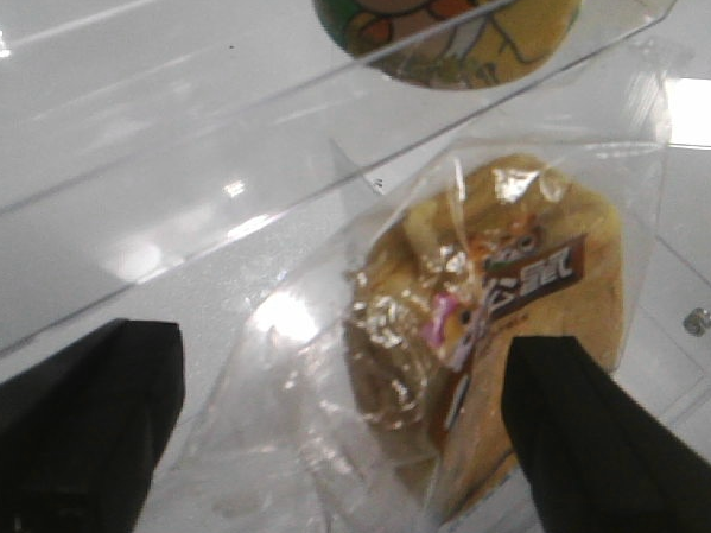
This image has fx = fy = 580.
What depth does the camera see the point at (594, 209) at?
It's roughly 138 millimetres from the lens.
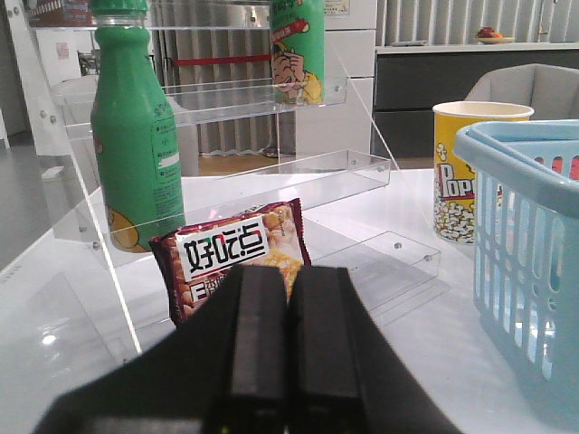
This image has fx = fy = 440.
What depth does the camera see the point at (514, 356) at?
It's roughly 370 millimetres from the lens.
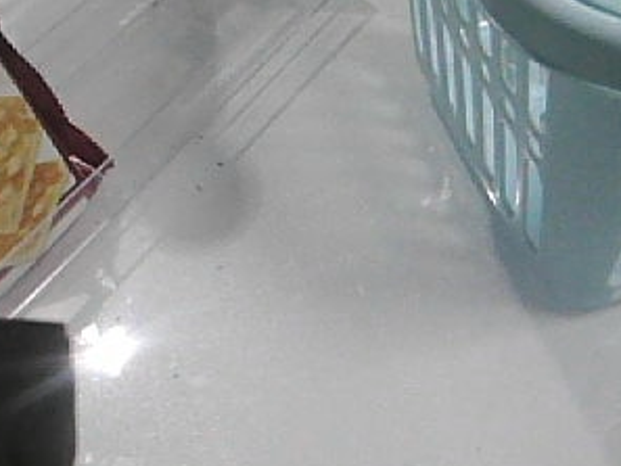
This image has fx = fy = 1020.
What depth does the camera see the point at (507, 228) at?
It's roughly 424 millimetres from the lens.
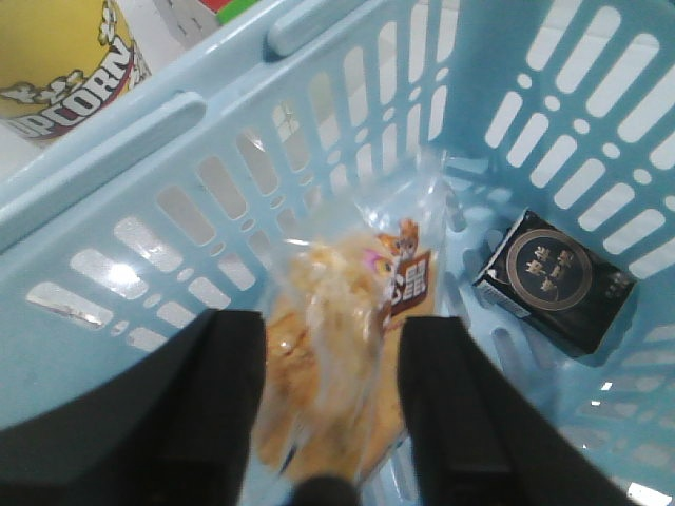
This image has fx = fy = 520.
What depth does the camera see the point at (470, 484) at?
It's roughly 71 millimetres from the lens.
